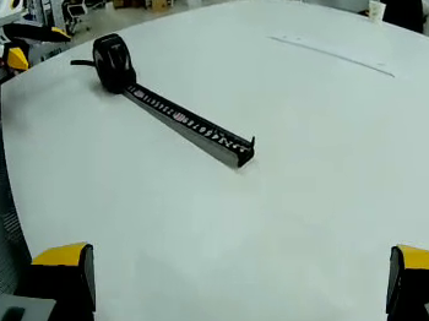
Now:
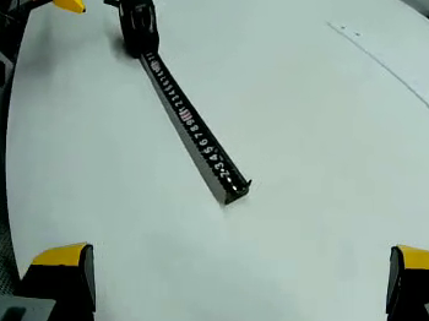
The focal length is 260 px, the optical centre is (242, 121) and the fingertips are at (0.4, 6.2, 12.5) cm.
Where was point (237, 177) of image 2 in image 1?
[241, 142]
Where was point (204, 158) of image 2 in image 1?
[208, 139]
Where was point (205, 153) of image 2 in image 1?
[207, 136]
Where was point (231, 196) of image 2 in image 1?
[242, 158]
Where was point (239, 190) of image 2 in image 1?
[247, 151]
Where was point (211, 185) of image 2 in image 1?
[220, 157]
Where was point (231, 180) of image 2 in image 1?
[236, 146]
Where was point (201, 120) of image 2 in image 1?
[195, 115]
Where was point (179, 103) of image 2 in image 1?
[171, 111]
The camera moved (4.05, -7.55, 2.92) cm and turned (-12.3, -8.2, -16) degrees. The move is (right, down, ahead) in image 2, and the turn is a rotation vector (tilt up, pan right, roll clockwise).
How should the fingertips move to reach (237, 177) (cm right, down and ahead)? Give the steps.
In image 1: (241, 142)
Lens distortion: small
Corrected for the turn = (241, 142) rotated by (12.3, 8.2, 16) degrees = (280, 91)
Shift in y = 91 − 177 = -86 px
Pixels from centre = 91 − 121 = -30 px
Depth = (focal length × move down − pixels from centre × move ahead) / shift = (260 × (-7.55) − (-30) × 2.92) / (-86) = (-1963 − (-87.6)) / (-86) = -1875.4 / (-86) = 21.8 cm
Right of the camera = (x − centre x) × depth / focal length = (237 − 242) × 21.8 / 260 = -0.4 cm
Down from the camera = (y − centre y) × depth / focal length = (177 − 121) × 21.8 / 260 = 4.7 cm
From the fingertips = (right, down, depth) − fingertips = (-0.4, 4.7, 21.8) − (0.4, 6.2, 12.5) = (-0.8, -1.5, 9.3) cm
Would the fingertips close on that exact spot? no
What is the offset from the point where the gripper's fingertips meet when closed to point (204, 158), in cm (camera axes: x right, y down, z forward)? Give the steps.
In image 1: (208, 139)
Lens distortion: small
Corrected for the turn = (208, 139) rotated by (12.3, 8.2, 16) degrees = (249, 79)
Shift in y = 79 − 158 = -79 px
Pixels from centre = 79 − 121 = -42 px
Depth = (focal length × move down − pixels from centre × move ahead) / shift = (260 × (-7.55) − (-42) × 2.92) / (-79) = (-1963 − (-122.64)) / (-79) = -1840.36 / (-79) = 23.3 cm
Right of the camera = (x − centre x) × depth / focal length = (204 − 242) × 23.3 / 260 = -3.4 cm
Down from the camera = (y − centre y) × depth / focal length = (158 − 121) × 23.3 / 260 = 3.3 cm
From the fingertips = (right, down, depth) − fingertips = (-3.4, 3.3, 23.3) − (0.4, 6.2, 12.5) = (-3.8, -2.9, 10.8) cm
Would the fingertips close on that exact spot? no
